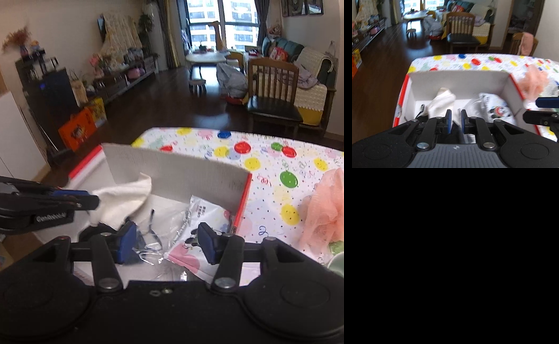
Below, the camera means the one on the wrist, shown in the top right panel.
the surface at x=424, y=13 distance from lens - 282 cm
less depth (the white cloth located at x=441, y=104 vs the box located at x=457, y=78) - the white cloth
Distance (the surface at x=445, y=25, the box located at x=457, y=78) - 210 cm
the surface at x=393, y=89 distance to camera - 130 cm
distance between the surface at x=402, y=100 and the white cloth located at x=441, y=104 - 8 cm
